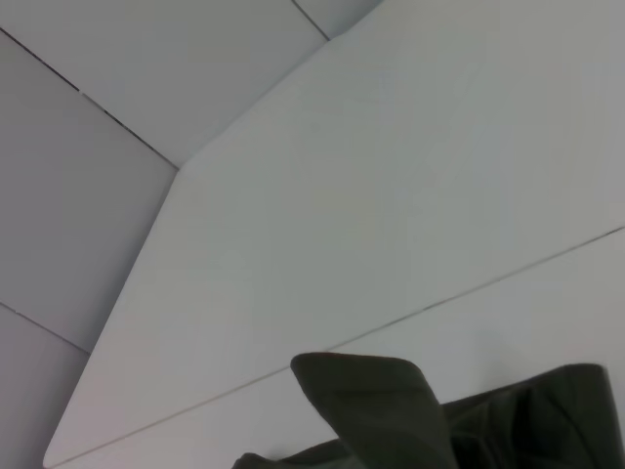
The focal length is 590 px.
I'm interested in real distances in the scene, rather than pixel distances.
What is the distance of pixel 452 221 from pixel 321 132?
13.00 inches

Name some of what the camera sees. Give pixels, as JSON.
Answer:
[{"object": "shirt", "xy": [385, 406]}]

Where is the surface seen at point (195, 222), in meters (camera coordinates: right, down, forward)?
(-0.182, -0.021, 0.878)

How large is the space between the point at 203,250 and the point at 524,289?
20.48 inches

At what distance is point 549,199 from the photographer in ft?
1.19

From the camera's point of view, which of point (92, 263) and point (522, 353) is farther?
point (92, 263)

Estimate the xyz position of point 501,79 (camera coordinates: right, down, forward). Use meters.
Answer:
(0.149, -0.127, 0.484)

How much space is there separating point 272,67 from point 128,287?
1.376 feet

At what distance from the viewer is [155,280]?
0.85m

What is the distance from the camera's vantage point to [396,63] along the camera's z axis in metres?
0.67

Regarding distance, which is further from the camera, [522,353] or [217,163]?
[217,163]

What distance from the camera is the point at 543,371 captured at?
293 millimetres

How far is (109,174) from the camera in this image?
104.5cm

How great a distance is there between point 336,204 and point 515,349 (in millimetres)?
284

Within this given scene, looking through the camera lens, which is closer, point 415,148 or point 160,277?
point 415,148

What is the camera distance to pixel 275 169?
29.77 inches

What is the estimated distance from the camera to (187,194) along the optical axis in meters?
1.01

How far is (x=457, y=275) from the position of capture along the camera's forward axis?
0.38m
